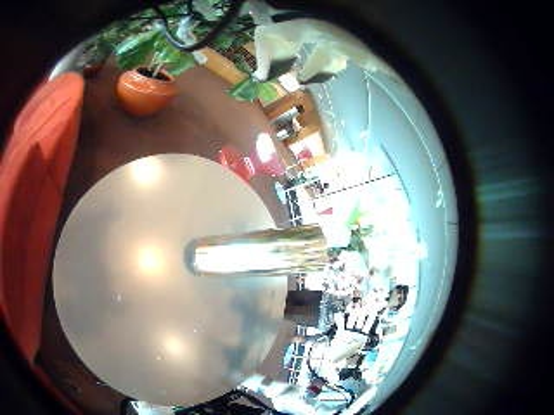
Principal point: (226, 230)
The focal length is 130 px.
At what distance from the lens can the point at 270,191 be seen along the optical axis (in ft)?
8.809

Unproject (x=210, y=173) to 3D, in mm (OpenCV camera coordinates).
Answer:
(-55, -201, 436)

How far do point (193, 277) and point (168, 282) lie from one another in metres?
0.065

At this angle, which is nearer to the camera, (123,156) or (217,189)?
(217,189)

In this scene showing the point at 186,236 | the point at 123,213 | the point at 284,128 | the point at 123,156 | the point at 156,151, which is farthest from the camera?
the point at 284,128

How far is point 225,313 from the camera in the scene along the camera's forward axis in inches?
13.95

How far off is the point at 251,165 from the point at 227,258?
4.310ft

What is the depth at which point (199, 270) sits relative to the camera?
296 millimetres

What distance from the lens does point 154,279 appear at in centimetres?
25.1

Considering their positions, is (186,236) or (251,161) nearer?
(186,236)

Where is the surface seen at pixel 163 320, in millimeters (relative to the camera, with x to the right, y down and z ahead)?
(-140, 205, 236)

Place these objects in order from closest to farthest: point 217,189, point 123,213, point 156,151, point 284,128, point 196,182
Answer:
point 123,213
point 196,182
point 217,189
point 156,151
point 284,128

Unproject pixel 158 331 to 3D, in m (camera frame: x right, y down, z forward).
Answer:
(-0.150, 0.226, 0.220)

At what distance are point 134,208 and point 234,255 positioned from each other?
0.244m

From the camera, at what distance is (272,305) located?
1.737 ft

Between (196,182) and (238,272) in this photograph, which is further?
(196,182)

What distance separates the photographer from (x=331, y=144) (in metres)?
3.977

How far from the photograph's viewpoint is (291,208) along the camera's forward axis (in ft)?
10.609

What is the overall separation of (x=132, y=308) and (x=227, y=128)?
2807mm

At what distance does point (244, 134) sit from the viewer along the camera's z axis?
2.538 meters

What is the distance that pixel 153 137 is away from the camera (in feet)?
3.363

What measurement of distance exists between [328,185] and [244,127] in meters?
3.591

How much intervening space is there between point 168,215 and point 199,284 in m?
0.197
